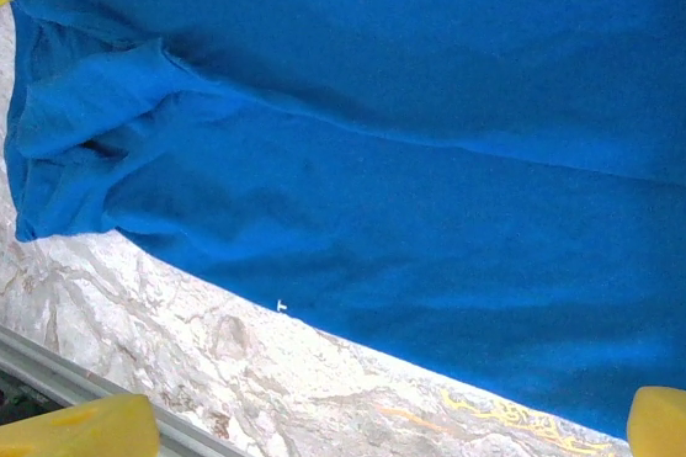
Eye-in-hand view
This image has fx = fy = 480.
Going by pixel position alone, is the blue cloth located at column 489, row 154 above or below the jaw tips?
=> Above
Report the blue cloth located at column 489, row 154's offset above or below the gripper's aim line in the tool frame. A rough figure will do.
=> Up: 13 mm
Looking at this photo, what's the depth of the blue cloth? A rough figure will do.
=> Around 209 mm
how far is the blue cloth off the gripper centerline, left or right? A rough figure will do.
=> Right: 43 mm
